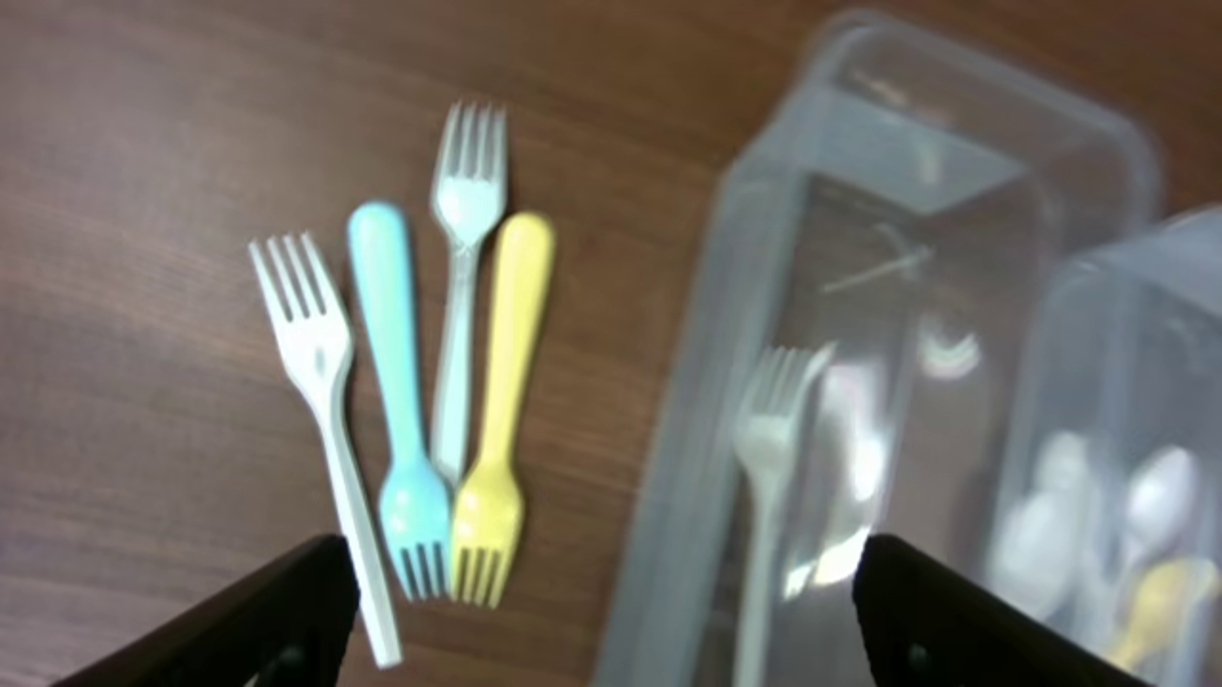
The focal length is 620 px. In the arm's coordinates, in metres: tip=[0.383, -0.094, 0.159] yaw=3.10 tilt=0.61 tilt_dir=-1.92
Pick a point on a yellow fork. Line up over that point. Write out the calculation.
Yellow fork: at (489, 508)
Where the gripper would land: (525, 473)
Error right in the image ~ -0.014 m
Error up in the image ~ -0.013 m
Image right, in the arm's axes = (cos(yaw), sin(yaw)) = (cos(3.10), sin(3.10)) = (-0.999, 0.042)
Image up, in the arm's axes = (-sin(yaw), cos(yaw)) = (-0.042, -0.999)
Move = error right * image right + error up * image up = -0.014 * (-0.999, 0.042) + (-0.013) * (-0.042, -0.999) = (0.015, 0.012) m
Goal = tip + move = (0.383, -0.094) + (0.015, 0.012) = (0.398, -0.082) m
Length of the move = sqrt(0.015**2 + 0.012**2) = 0.019 m
Already lined up (within 0.02 m)? 0.019 < 0.02, so yes
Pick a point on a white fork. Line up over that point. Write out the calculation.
White fork: at (468, 182)
Where the gripper would land: (525, 473)
Error right in the image ~ -0.027 m
Error up in the image ~ 0.121 m
Image right, in the arm's axes = (cos(yaw), sin(yaw)) = (cos(3.10), sin(3.10)) = (-0.999, 0.042)
Image up, in the arm's axes = (-sin(yaw), cos(yaw)) = (-0.042, -0.999)
Move = error right * image right + error up * image up = -0.027 * (-0.999, 0.042) + 0.121 * (-0.042, -0.999) = (0.022, -0.122) m
Goal = tip + move = (0.383, -0.094) + (0.022, -0.122) = (0.405, -0.216) m
Length of the move = sqrt(0.022**2 + (-0.122)**2) = 0.124 m
Already lined up (within 0.02 m)? 0.124 >= 0.02, so no
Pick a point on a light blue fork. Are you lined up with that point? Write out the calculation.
Light blue fork: at (413, 504)
Where the gripper would land: (525, 473)
Error right in the image ~ -0.044 m
Error up in the image ~ -0.011 m
Image right, in the arm's axes = (cos(yaw), sin(yaw)) = (cos(3.10), sin(3.10)) = (-0.999, 0.042)
Image up, in the arm's axes = (-sin(yaw), cos(yaw)) = (-0.042, -0.999)
Move = error right * image right + error up * image up = -0.044 * (-0.999, 0.042) + (-0.011) * (-0.042, -0.999) = (0.044, 0.009) m
Goal = tip + move = (0.383, -0.094) + (0.044, 0.009) = (0.427, -0.085) m
Length of the move = sqrt(0.044**2 + 0.009**2) = 0.045 m
Lined up (within 0.02 m)? 0.045 >= 0.02, so no
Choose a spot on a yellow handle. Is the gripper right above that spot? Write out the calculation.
Yellow handle: at (524, 245)
Where the gripper would land: (525, 473)
Error right in the image ~ -0.003 m
Error up in the image ~ 0.095 m
Image right, in the arm's axes = (cos(yaw), sin(yaw)) = (cos(3.10), sin(3.10)) = (-0.999, 0.042)
Image up, in the arm's axes = (-sin(yaw), cos(yaw)) = (-0.042, -0.999)
Move = error right * image right + error up * image up = -0.003 * (-0.999, 0.042) + 0.095 * (-0.042, -0.999) = (-0.001, -0.095) m
Goal = tip + move = (0.383, -0.094) + (-0.001, -0.095) = (0.382, -0.189) m
Length of the move = sqrt((-0.001)**2 + (-0.095)**2) = 0.095 m
Lined up (within 0.02 m)? 0.095 >= 0.02, so no
